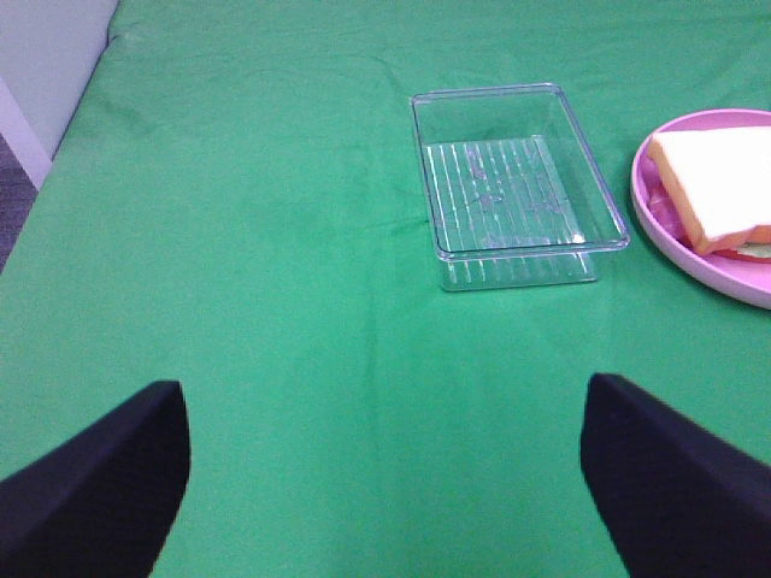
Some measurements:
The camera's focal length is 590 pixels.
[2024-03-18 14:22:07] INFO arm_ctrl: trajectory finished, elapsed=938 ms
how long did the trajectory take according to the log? the log says it took 938 ms.
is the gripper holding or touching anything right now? no, nothing
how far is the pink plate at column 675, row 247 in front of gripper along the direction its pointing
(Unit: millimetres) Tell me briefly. Estimated 305 millimeters.
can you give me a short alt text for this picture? clear container and pink plate on green surface
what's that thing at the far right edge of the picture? it's a pink plate with what looks like a sandwich on it.
